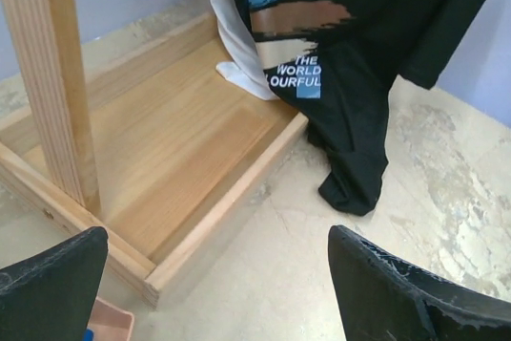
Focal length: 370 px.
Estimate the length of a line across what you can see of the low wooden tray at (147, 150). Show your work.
Real size ≈ 24.2 cm
Edges: (7, 18), (237, 204)
Size in pixels = √((237 - 7)² + (204 - 18)²) = 296 px
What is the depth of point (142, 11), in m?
0.617
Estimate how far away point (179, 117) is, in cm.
49.2
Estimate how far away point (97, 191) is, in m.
0.327
